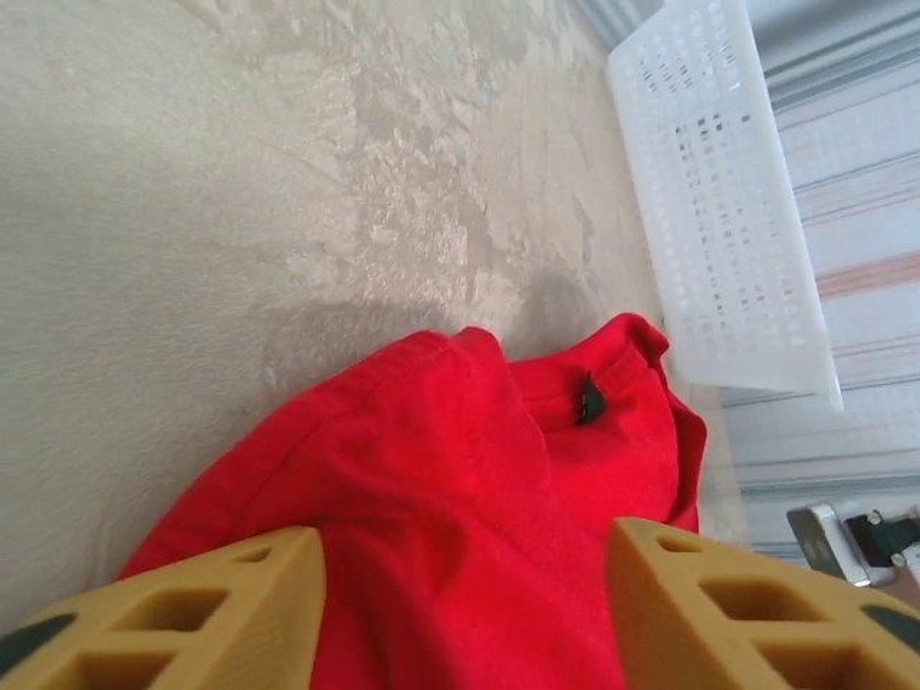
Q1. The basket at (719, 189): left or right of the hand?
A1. Right.

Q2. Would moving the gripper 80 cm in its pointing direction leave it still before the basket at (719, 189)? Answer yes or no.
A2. No.

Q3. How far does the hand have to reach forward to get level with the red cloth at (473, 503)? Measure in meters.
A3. 0.030 m.

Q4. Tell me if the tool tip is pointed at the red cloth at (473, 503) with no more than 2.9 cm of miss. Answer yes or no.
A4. Yes.

